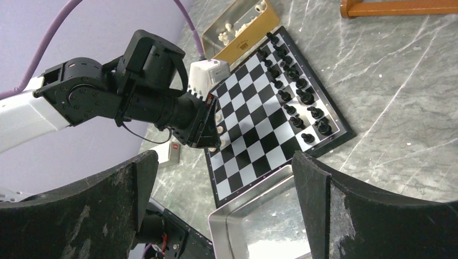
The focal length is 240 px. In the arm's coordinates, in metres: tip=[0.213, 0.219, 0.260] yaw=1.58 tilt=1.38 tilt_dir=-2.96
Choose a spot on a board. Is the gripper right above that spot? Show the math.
Board: at (261, 136)
Where the gripper would land: (349, 201)
Gap right in the picture: about -0.126 m
Gap up in the picture: about 0.125 m
Picture right, in the arm's axes = (cos(yaw), sin(yaw)) = (cos(1.58), sin(1.58)) = (-0.009, 1.000)
Picture up, in the arm's axes = (-sin(yaw), cos(yaw)) = (-1.000, -0.009)
Move = gap right * picture right + gap up * picture up = -0.126 * (-0.009, 1.000) + 0.125 * (-1.000, -0.009) = (-0.124, -0.127) m
Target = tip + move = (0.213, 0.219) + (-0.124, -0.127) = (0.089, 0.092) m
Length of the move = sqrt((-0.124)^2 + (-0.127)^2) = 0.177 m
Lined up (within 0.02 m)? 0.177 >= 0.02, so no
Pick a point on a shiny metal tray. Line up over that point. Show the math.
Shiny metal tray: at (256, 224)
Where the gripper would land: (349, 201)
Gap right in the picture: about -0.156 m
Gap up in the picture: about -0.025 m
Picture right, in the arm's axes = (cos(yaw), sin(yaw)) = (cos(1.58), sin(1.58)) = (-0.009, 1.000)
Picture up, in the arm's axes = (-sin(yaw), cos(yaw)) = (-1.000, -0.009)
Move = gap right * picture right + gap up * picture up = -0.156 * (-0.009, 1.000) + (-0.025) * (-1.000, -0.009) = (0.026, -0.156) m
Target = tip + move = (0.213, 0.219) + (0.026, -0.156) = (0.239, 0.063) m
Length of the move = sqrt(0.026^2 + (-0.156)^2) = 0.158 m
Lined up before moving (within 0.02 m)? 0.158 >= 0.02, so no
